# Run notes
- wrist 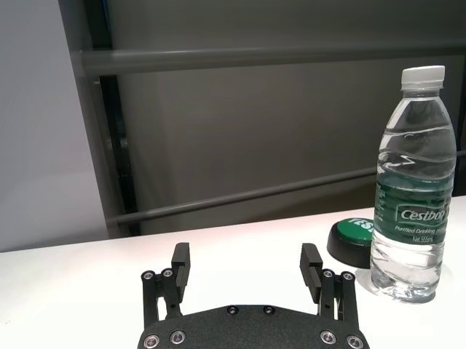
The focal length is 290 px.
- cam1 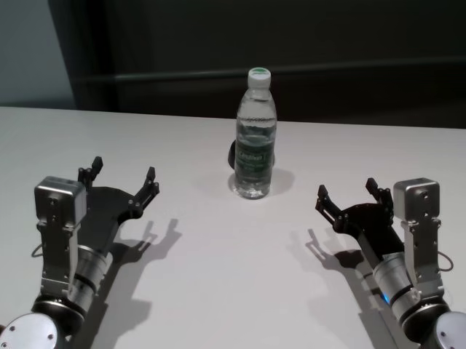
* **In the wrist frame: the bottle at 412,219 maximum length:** 21.6 cm.
